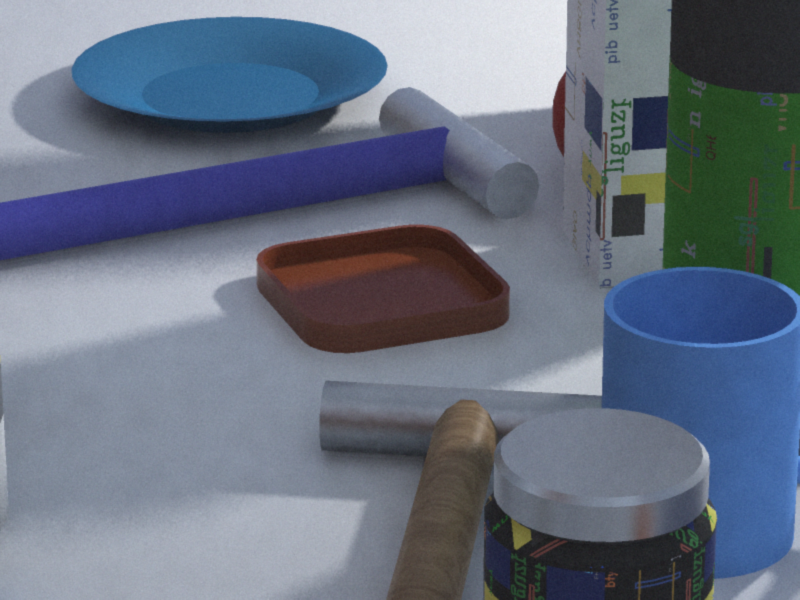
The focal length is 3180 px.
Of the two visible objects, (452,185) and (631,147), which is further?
(452,185)

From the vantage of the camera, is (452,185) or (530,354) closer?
(530,354)

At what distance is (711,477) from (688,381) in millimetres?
37

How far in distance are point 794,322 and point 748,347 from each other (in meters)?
0.026

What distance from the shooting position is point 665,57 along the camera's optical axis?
1311 mm

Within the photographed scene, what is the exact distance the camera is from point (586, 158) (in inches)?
53.17

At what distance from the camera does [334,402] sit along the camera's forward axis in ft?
3.905

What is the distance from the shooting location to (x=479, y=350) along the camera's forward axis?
128.9 cm

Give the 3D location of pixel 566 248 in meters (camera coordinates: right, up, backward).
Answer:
(0.073, 0.022, -1.388)

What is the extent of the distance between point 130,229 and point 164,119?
0.144 m

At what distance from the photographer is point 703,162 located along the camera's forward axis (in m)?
1.150

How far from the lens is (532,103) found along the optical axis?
1.558m

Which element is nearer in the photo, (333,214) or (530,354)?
(530,354)

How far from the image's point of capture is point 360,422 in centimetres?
118.8

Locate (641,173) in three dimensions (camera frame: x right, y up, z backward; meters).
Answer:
(0.101, 0.053, -1.329)

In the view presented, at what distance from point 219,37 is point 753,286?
1.781 feet

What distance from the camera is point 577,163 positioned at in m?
1.367
